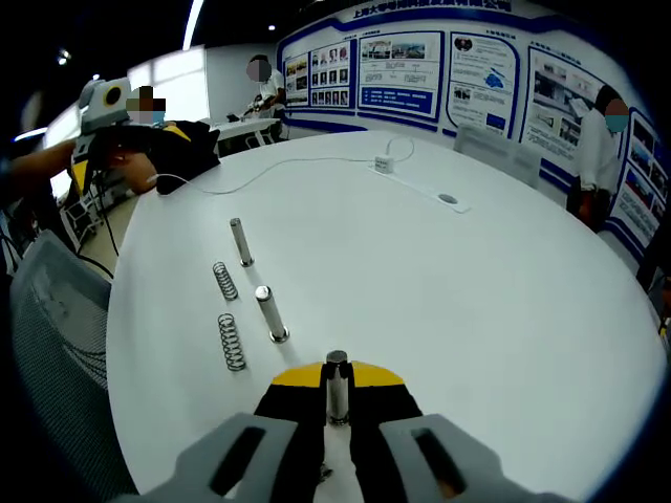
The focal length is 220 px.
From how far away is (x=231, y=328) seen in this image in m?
0.177

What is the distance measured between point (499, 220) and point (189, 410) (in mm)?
525

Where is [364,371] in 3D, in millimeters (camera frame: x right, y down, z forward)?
(11, 51, 91)

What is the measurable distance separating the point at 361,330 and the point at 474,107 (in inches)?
85.77

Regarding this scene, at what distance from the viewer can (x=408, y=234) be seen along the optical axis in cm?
29.2

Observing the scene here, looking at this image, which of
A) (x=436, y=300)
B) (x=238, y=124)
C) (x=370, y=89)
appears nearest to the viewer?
(x=436, y=300)

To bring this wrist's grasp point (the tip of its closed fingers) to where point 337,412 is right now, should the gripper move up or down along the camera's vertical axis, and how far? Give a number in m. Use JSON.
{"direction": "down", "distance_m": 0.040}

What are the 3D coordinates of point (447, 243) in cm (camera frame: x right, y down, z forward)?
(14.8, -2.2, 27.8)

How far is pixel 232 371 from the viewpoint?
0.147m

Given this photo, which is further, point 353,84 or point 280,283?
point 353,84

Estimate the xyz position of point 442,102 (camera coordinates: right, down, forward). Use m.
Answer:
(0.994, -1.510, 1.548)

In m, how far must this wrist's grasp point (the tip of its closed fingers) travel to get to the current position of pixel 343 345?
0.047

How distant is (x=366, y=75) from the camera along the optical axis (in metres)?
1.992

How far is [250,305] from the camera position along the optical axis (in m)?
0.199

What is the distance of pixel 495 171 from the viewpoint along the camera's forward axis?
651 mm

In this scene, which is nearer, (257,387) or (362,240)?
(257,387)

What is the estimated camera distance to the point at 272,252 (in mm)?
261

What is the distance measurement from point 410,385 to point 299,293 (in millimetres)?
132

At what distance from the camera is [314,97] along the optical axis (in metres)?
2.886

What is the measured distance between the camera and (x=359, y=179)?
0.441 m

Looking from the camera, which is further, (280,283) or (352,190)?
(352,190)

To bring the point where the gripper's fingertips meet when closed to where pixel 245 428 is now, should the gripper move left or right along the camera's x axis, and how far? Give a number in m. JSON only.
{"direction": "left", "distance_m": 0.032}

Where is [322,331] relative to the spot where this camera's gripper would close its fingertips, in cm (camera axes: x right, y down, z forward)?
(-1.8, -0.1, 5.6)

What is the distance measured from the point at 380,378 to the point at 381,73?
2837mm

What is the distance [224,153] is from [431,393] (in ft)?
8.970

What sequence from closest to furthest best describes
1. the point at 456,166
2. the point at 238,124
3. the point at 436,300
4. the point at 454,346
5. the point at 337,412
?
the point at 337,412, the point at 454,346, the point at 436,300, the point at 456,166, the point at 238,124

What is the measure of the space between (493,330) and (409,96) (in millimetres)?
2476
